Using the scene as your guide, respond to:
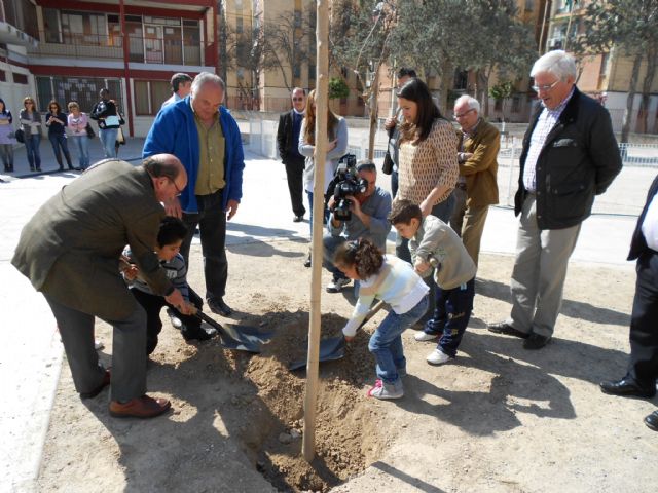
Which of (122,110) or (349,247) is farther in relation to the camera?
(122,110)

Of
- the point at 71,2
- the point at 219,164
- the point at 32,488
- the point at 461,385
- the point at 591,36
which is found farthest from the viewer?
the point at 591,36

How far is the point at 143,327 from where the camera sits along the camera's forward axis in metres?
2.77

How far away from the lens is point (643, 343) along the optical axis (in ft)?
10.3

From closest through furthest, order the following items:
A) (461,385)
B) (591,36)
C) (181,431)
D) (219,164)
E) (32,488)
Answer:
(32,488)
(181,431)
(461,385)
(219,164)
(591,36)

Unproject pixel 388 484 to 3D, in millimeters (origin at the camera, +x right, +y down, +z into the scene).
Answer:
(286, 1152, 2438)

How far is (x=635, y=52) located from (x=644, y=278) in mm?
32696

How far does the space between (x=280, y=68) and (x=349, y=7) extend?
14.6m

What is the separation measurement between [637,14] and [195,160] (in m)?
32.4

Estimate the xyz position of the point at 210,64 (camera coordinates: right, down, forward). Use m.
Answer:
(-5.67, -8.71, 24.03)

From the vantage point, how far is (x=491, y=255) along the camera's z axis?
611cm

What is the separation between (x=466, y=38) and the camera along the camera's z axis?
2781 cm

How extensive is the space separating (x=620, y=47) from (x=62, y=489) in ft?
115

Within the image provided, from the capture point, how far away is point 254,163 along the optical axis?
14.1 metres

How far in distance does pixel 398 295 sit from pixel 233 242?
3.80 metres

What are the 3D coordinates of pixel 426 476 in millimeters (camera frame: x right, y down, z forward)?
(482, 1141, 2500)

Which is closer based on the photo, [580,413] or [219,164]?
[580,413]

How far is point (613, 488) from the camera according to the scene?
7.97ft

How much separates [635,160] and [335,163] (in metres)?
15.8

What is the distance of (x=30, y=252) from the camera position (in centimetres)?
247

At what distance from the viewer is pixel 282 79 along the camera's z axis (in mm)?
48938

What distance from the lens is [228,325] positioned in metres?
3.79

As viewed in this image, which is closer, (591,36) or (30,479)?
(30,479)
